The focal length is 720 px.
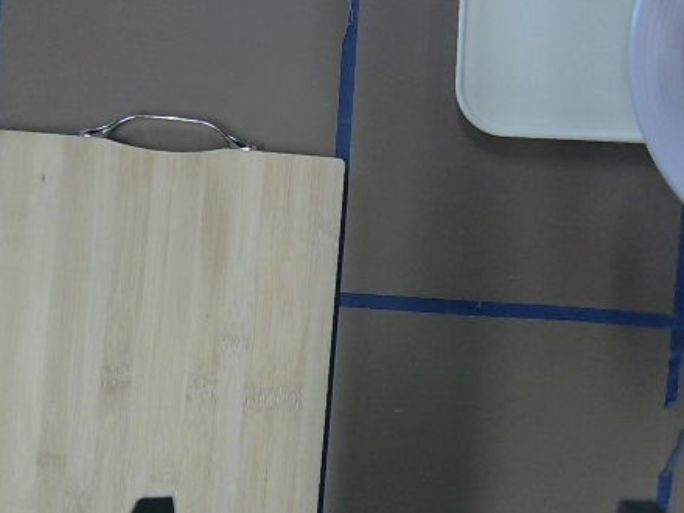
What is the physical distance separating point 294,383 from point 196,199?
0.458 feet

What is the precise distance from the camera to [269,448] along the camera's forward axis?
0.481 metres

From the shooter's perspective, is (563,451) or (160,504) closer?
(160,504)

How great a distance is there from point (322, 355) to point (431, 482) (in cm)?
11.7

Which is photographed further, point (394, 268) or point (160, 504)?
point (394, 268)

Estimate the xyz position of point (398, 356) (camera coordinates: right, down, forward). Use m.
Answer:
(0.039, 0.069, 0.494)

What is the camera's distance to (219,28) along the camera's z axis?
19.30 inches

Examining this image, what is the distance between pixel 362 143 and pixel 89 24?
0.660 ft

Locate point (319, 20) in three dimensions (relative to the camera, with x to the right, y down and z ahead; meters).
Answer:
(-0.015, -0.159, 0.493)

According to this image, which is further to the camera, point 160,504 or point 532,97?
point 532,97

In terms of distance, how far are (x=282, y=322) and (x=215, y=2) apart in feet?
0.725

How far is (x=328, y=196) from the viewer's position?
1.586 feet

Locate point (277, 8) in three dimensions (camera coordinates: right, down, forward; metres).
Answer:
(-0.044, -0.168, 0.492)

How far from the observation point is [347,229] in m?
0.495

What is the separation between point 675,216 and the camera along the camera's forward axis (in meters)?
0.499

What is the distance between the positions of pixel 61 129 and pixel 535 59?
324 mm

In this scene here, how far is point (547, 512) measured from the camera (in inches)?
19.51

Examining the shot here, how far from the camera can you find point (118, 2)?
488mm

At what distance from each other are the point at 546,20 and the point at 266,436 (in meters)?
0.338

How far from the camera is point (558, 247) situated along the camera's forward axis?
19.54 inches

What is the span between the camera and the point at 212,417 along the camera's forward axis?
0.479 metres
